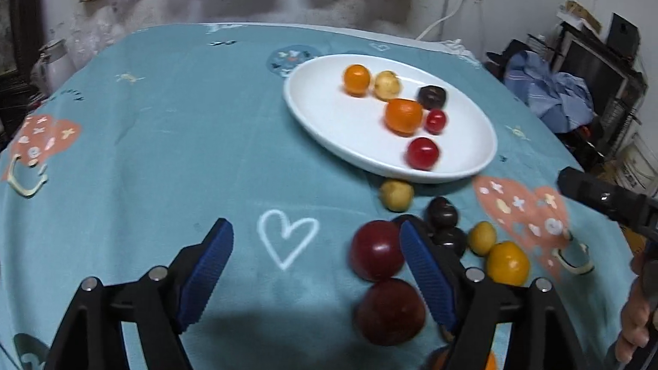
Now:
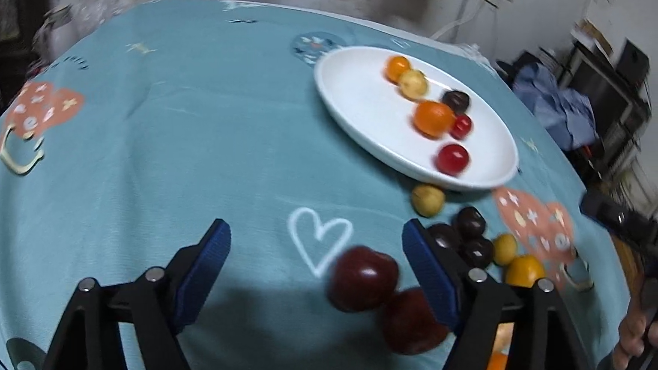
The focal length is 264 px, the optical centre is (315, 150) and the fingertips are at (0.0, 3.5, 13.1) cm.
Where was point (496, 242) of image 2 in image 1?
[473, 231]
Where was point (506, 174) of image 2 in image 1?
[483, 162]
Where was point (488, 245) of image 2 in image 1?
[460, 234]
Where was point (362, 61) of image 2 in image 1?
[330, 69]
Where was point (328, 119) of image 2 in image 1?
[297, 128]
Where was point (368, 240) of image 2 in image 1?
[334, 236]
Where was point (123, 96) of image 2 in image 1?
[114, 123]
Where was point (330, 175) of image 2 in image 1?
[298, 179]
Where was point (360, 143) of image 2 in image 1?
[326, 147]
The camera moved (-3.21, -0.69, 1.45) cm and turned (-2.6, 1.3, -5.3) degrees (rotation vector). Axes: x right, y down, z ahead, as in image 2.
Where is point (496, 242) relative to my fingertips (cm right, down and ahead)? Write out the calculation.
Match in image 1: (473, 231)
Lens distortion: too large to triangulate
Depth by eye ≈ 17.2 cm
Right of the camera ≈ 15.1 cm
Down from the camera ≈ 7.6 cm
Offset = (right, down, depth) - fingertips = (15.1, 7.6, 17.2) - (0.0, 3.5, 13.1) = (15.1, 4.1, 4.1) cm
Is that point where the fingertips would close? no
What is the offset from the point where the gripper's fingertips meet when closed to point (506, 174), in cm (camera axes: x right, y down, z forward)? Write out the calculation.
Match in image 1: (483, 162)
Lens distortion: too large to triangulate
Depth by eye ≈ 20.7 cm
Right of the camera ≈ 18.6 cm
Down from the camera ≈ 2.3 cm
Offset = (right, down, depth) - fingertips = (18.6, 2.3, 20.7) - (0.0, 3.5, 13.1) = (18.6, -1.2, 7.6) cm
Is that point where the fingertips would close? no
